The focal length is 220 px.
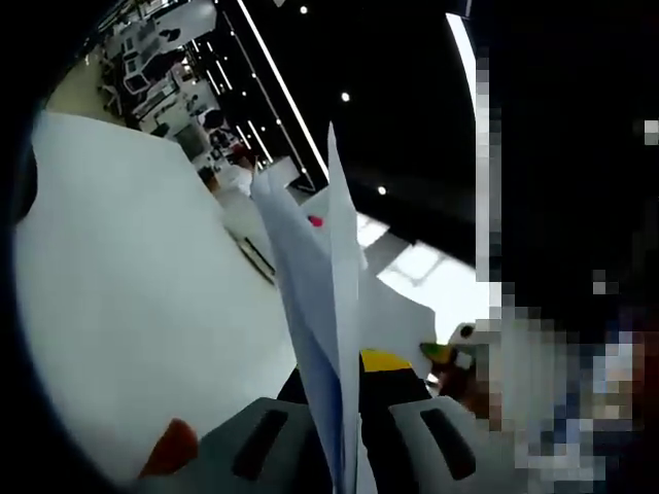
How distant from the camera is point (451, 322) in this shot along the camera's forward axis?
239.3cm

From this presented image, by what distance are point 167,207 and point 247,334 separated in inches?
10.27

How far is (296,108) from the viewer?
11.365 feet

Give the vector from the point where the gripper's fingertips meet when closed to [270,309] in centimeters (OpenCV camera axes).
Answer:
(-20.5, 11.0, 40.8)

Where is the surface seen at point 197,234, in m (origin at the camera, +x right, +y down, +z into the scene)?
(-0.311, -0.030, 0.367)

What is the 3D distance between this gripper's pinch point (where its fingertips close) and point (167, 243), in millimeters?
263

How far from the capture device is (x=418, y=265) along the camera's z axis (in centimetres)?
325.9

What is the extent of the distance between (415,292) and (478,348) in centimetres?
277.9

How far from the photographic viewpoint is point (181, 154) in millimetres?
652

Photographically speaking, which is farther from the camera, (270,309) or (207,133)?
(207,133)

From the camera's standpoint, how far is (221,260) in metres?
0.42

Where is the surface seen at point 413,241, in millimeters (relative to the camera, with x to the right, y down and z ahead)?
(1127, -127, 3683)

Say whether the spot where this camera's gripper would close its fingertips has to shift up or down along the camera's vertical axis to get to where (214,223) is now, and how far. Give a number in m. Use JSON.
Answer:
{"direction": "up", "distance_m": 0.129}

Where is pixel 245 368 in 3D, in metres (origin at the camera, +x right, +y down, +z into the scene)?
(-0.117, 0.137, 0.199)

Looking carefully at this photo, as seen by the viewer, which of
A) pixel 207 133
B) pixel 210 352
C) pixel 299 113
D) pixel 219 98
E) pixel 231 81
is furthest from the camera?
pixel 231 81

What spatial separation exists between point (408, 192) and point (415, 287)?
141.9 centimetres

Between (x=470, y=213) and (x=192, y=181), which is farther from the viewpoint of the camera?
(x=470, y=213)

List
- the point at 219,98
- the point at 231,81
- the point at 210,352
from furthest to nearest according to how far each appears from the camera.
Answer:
the point at 231,81 > the point at 219,98 > the point at 210,352

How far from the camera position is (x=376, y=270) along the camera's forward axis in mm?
3510

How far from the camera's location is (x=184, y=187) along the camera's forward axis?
46.5 centimetres

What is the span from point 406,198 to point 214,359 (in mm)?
3408

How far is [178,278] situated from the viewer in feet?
0.65

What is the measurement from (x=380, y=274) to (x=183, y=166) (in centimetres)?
313.2

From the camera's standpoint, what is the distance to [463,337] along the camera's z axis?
0.32 meters

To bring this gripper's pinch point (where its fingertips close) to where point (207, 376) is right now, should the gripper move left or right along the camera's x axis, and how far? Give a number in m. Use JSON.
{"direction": "left", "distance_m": 0.117}

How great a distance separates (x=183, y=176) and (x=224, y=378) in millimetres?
645

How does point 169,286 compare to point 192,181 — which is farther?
point 192,181
